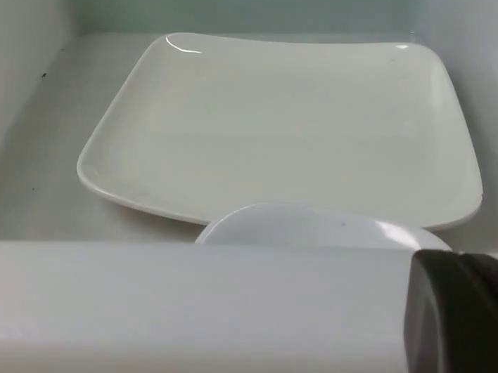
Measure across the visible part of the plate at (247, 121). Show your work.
Actual span ~ 25.3 cm
Edges: (98, 123), (470, 140)
Apparent span = sqrt((470 - 98)**2 + (140 - 123)**2) = 372 px
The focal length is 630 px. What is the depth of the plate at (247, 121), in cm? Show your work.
Distance = focal length * actual span / apparent span = 630 * 25.3 / 372 = 42.8 cm
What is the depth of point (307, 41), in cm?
60.0
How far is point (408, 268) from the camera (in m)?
0.147
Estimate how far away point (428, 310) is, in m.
0.100
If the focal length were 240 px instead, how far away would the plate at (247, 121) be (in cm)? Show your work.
Distance = focal length * actual span / apparent span = 240 * 25.3 / 372 = 16.3 cm
